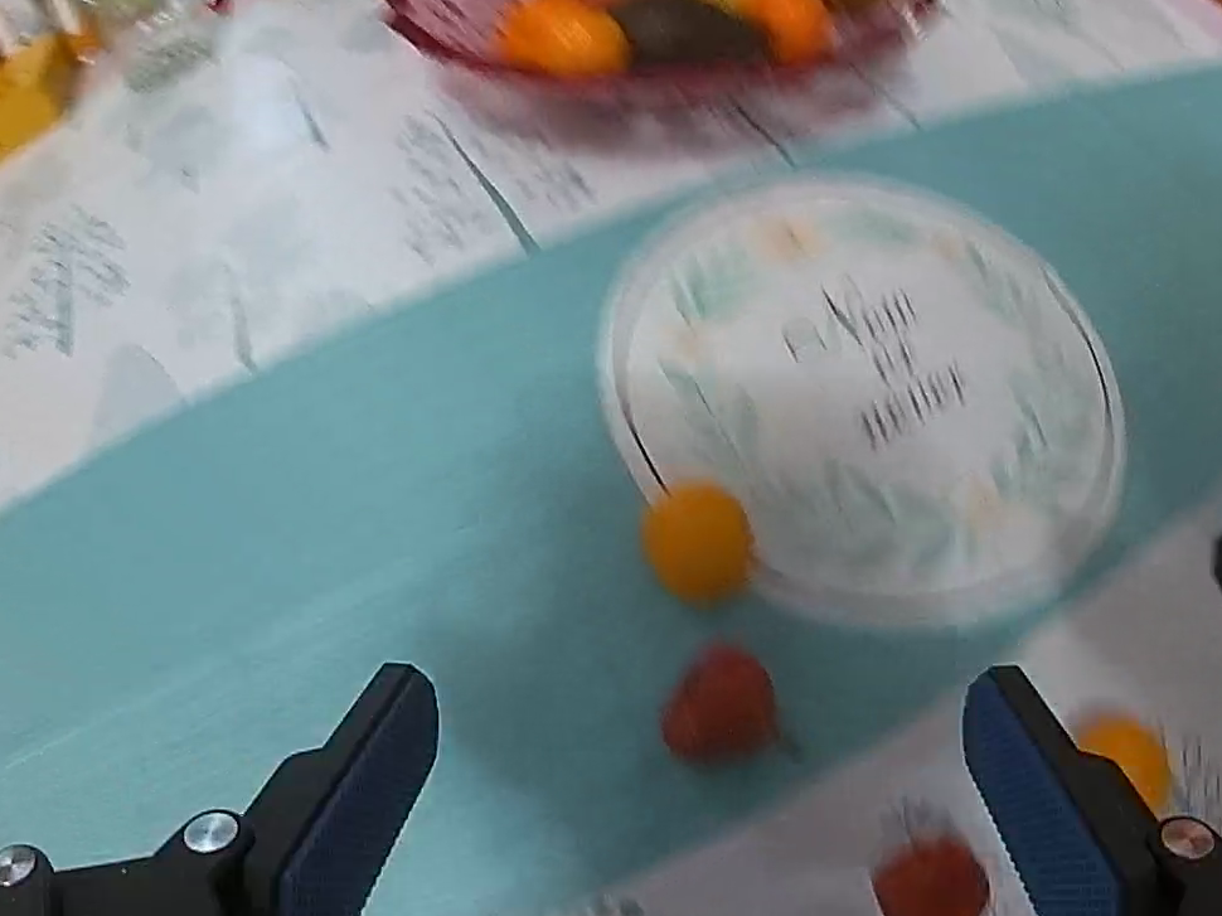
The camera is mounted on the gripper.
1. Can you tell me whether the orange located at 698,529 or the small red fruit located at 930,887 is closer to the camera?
The small red fruit.
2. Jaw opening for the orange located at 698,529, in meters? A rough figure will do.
0.03 m.
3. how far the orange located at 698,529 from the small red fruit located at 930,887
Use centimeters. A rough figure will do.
12 cm.
